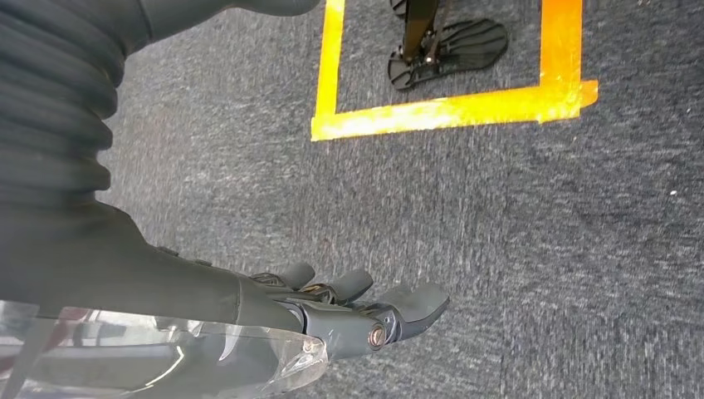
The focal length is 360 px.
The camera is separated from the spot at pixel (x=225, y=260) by 100.5 centimeters.
